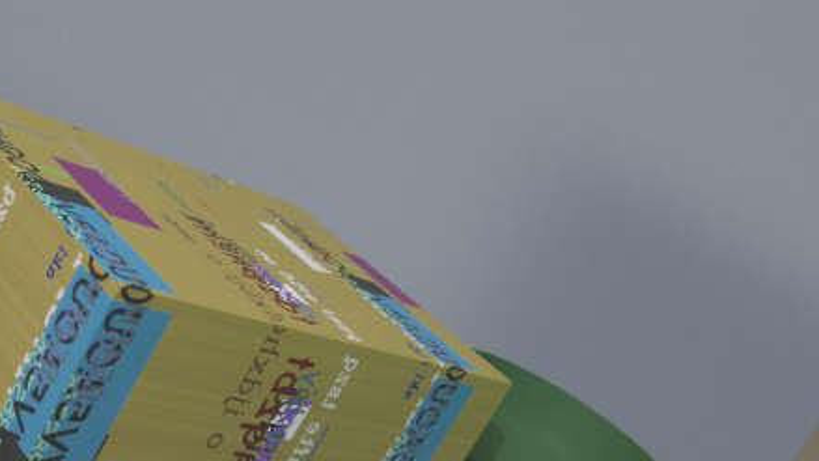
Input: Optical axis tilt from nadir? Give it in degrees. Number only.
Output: 81
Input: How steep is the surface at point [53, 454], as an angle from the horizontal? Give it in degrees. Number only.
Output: 90
